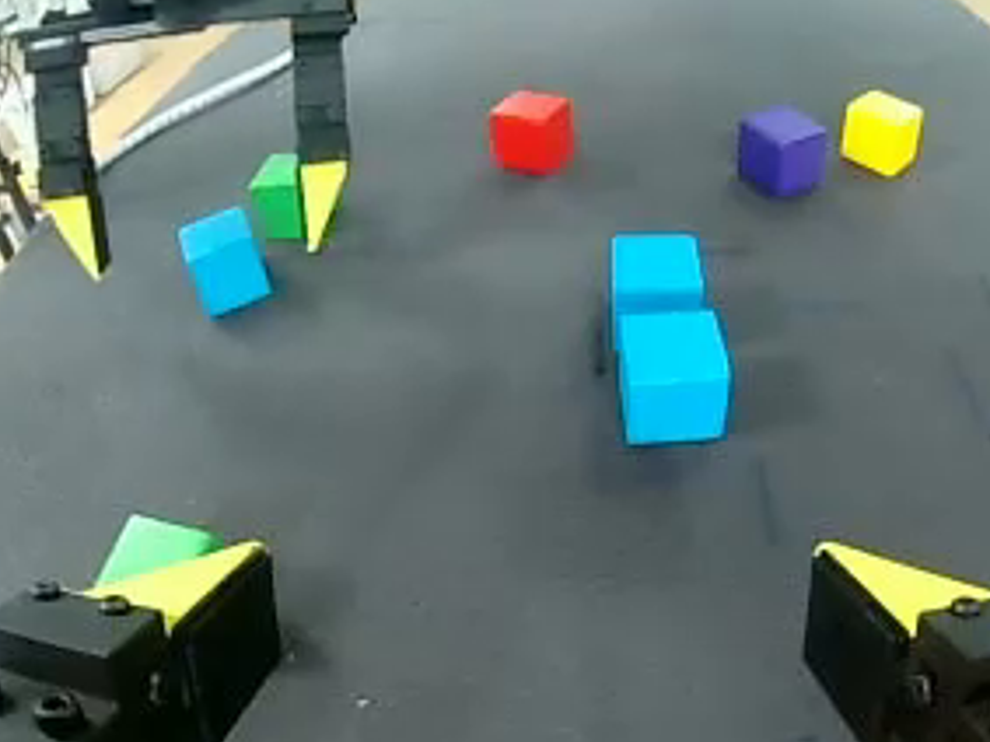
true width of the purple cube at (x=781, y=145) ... 42 mm.
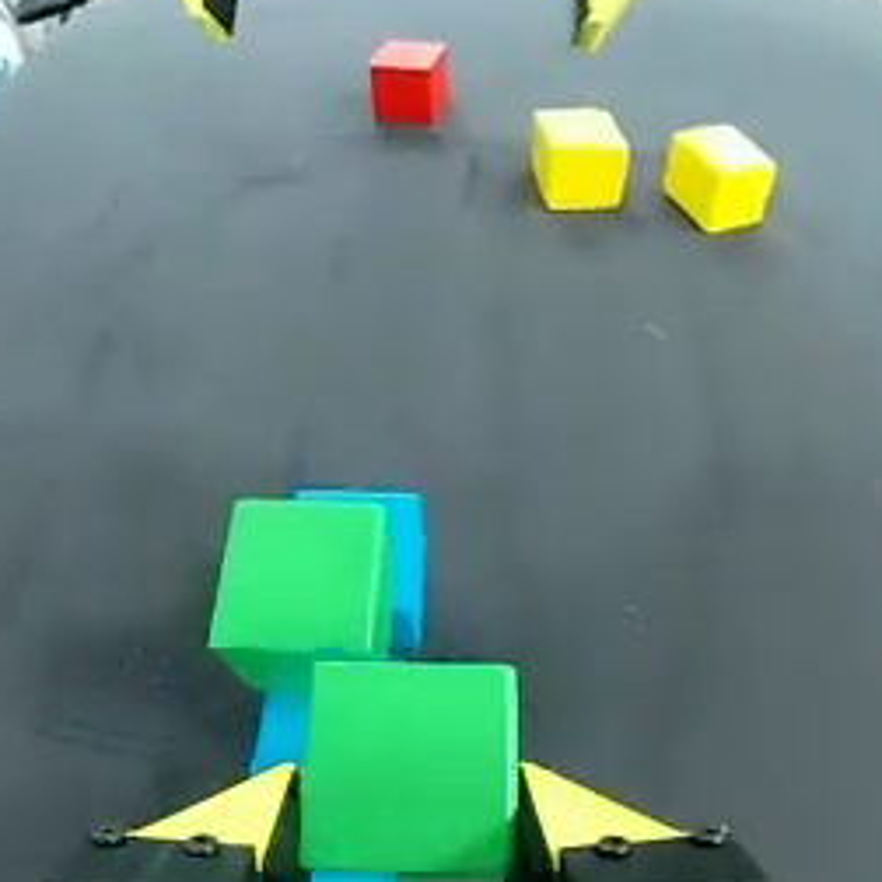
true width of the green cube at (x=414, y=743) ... 29 mm.
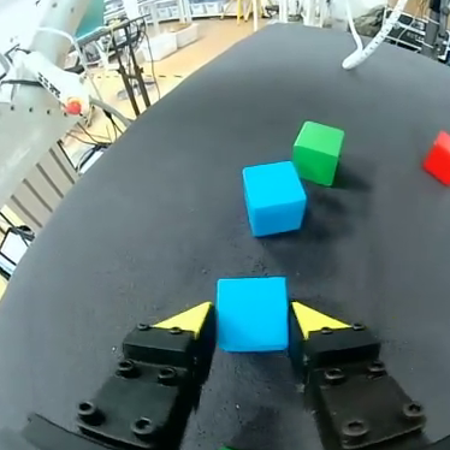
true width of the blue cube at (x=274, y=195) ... 32 mm.
